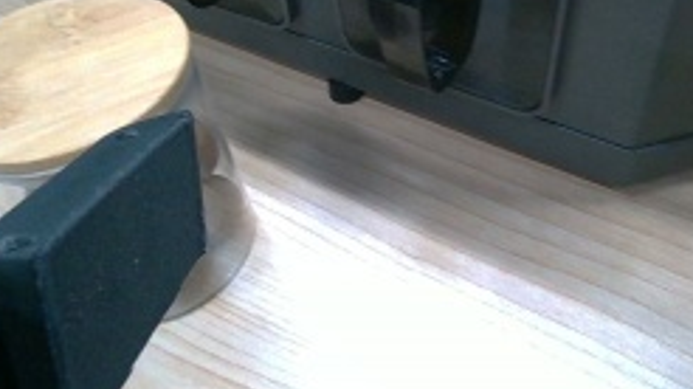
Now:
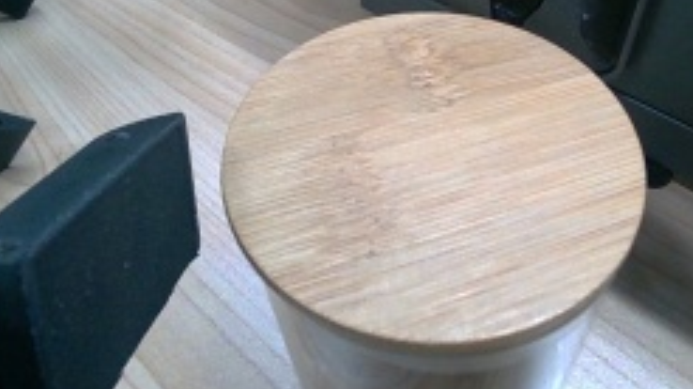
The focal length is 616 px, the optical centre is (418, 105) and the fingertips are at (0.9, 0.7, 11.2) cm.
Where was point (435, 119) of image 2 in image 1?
[65, 53]
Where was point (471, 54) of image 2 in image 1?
[101, 14]
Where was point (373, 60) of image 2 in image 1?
[35, 26]
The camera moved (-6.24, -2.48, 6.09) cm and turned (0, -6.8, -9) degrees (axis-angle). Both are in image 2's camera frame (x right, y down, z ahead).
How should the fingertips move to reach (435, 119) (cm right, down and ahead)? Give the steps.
Match in image 1: (65, 53)
Lens distortion: small
With the camera's turn undone = (65, 53) rotated by (0, 6.8, 9) degrees = (168, 10)
Shift in x = 168 - 435 = -267 px
Pixels from centre = 168 - 418 = -250 px
Depth = (focal length * move right - pixels from centre * move ahead) / shift = (616 * (-6.24) - (-250) * 6.09) / (-267) = (-3843.84 - (-1522.5)) / (-267) = -2321.34 / (-267) = 8.7 cm
Right of the camera = (x - centre x) * depth / focal length = (435 - 418) * 8.7 / 616 = 0.2 cm
Down from the camera = (y - centre y) * depth / focal length = (119 - 105) * 8.7 / 616 = 0.2 cm
Offset = (right, down, depth) - fingertips = (0.2, 0.2, 8.7) - (0.9, 0.7, 11.2) = (-0.7, -0.5, -2.5) cm
Between the fingers? maybe
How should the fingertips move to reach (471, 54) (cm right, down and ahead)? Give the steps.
Match in image 1: (101, 14)
Lens distortion: small
With the camera's turn undone = (101, 14) rotated by (0, 6.8, 9) degrees = (205, -22)
Shift in x = 205 - 471 = -266 px
Pixels from centre = 205 - 418 = -213 px
Depth = (focal length * move right - pixels from centre * move ahead) / shift = (616 * (-6.24) - (-213) * 6.09) / (-266) = (-3843.84 - (-1297.17)) / (-266) = -2546.67 / (-266) = 9.6 cm
Right of the camera = (x - centre x) * depth / focal length = (471 - 418) * 9.6 / 616 = 0.8 cm
Down from the camera = (y - centre y) * depth / focal length = (54 - 105) * 9.6 / 616 = -0.8 cm
Offset = (right, down, depth) - fingertips = (0.8, -0.8, 9.6) - (0.9, 0.7, 11.2) = (-0.1, -1.5, -1.6) cm
Between the fingers? no
